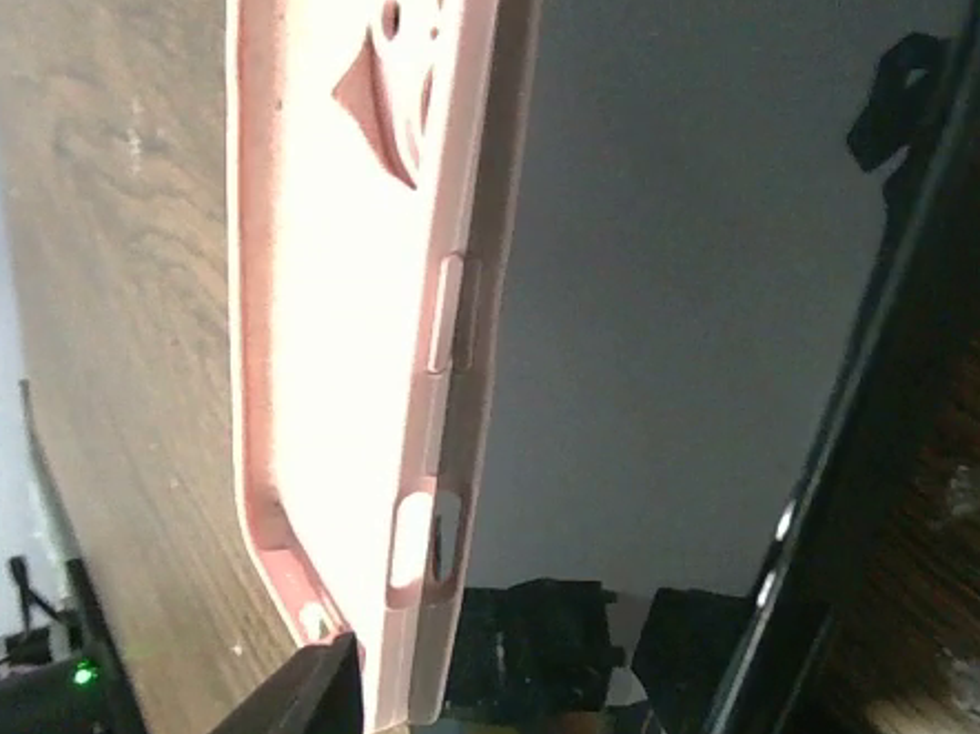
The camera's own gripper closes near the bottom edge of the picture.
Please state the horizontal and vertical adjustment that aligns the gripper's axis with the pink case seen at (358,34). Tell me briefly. Go 3.1 cm left and 6.5 cm up.
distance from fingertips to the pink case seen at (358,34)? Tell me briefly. Estimated at 10.2 cm.
